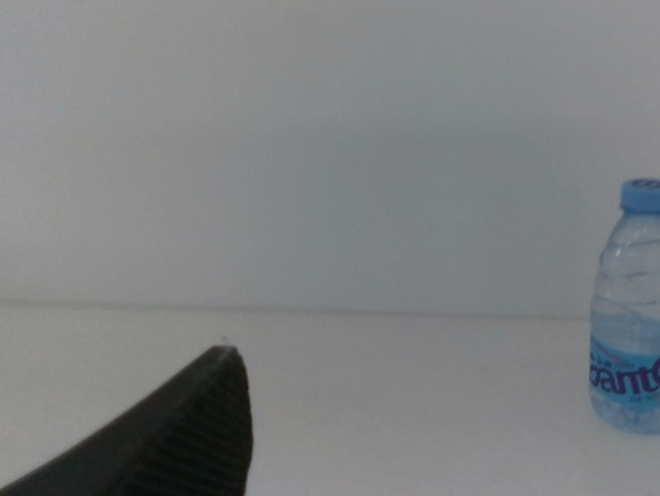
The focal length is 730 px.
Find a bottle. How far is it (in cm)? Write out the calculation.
Pixel: (643, 308)
Edge pixels: (636, 431), (649, 179)
Apparent size = √((649 − 636)² + (431 − 179)²) = 252 px
Physical size ≈ 16.2 cm
Depth = focal length × physical size ÷ apparent size = 730 × 16.2 ÷ 252 = 46.9 cm
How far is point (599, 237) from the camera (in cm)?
60.7
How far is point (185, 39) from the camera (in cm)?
60.3
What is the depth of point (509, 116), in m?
0.586
